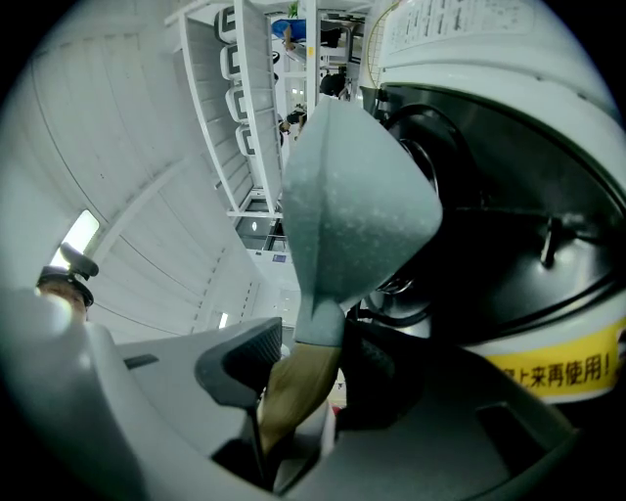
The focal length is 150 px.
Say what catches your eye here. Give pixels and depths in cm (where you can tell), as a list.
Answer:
- handle (292, 383)
- pan (351, 215): 5.5 cm

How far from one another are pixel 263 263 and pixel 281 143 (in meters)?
4.22

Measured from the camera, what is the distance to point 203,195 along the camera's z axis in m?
2.04

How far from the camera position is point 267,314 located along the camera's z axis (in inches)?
165.98

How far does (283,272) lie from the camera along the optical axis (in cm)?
482.9

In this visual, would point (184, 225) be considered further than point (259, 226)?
No

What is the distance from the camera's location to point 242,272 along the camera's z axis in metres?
3.75

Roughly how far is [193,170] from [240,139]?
4.403 ft

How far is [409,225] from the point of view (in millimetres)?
55

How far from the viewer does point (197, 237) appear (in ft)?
6.81

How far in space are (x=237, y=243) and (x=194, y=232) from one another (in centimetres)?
128.3

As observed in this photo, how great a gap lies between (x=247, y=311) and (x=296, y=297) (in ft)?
5.08

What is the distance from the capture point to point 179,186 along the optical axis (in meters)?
1.55

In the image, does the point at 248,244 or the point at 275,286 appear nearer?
the point at 275,286

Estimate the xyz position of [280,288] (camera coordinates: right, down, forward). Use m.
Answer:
(-1.004, 1.242, 4.558)

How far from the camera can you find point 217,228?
2.56 meters

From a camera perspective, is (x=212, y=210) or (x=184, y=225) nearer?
(x=184, y=225)

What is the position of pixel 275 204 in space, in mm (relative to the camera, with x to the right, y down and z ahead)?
(-396, -478, 1545)
